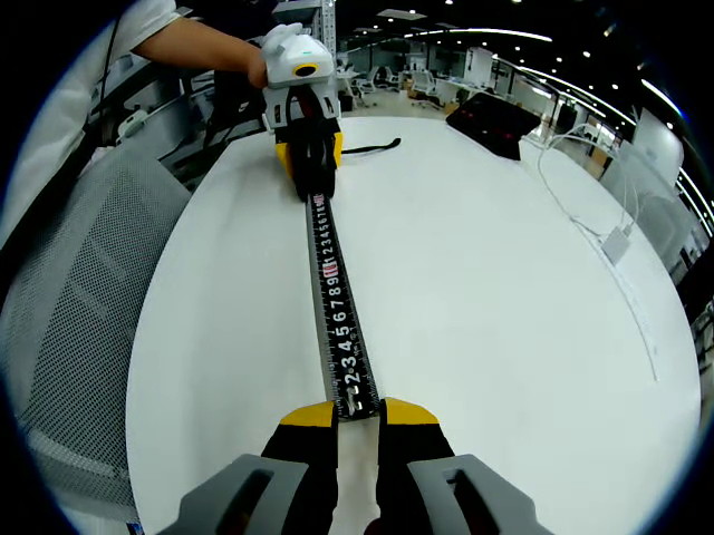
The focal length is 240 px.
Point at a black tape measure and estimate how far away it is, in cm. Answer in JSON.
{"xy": [346, 361], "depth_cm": 12.9}
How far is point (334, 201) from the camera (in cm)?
24.3
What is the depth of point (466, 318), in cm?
16.0
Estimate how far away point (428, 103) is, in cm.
338.7
